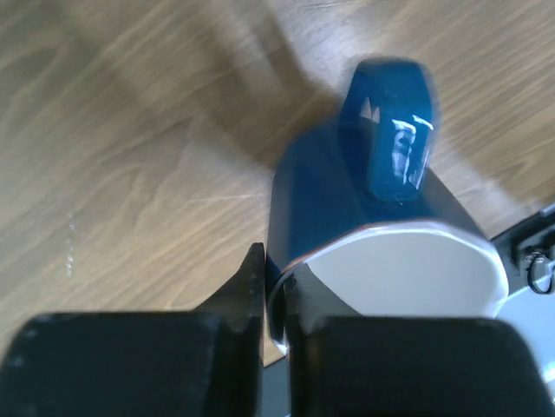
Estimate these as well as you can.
Guess how far the surface at (229, 181) is from the lens. -> 20.6 cm
How far is the surface at (323, 166) located from the surface at (72, 225)? -> 15.3 cm
Range to the surface at (296, 278)? -> 10.2 cm
What depth does the camera see the surface at (323, 166) at? -> 13.2 cm
If you measured straight from the surface at (296, 278) to the surface at (408, 289) with a ruler, what would you get? -> 6.1 cm
Report the point-to-point distance between the surface at (229, 181) and the surface at (200, 279). -> 8.5 cm
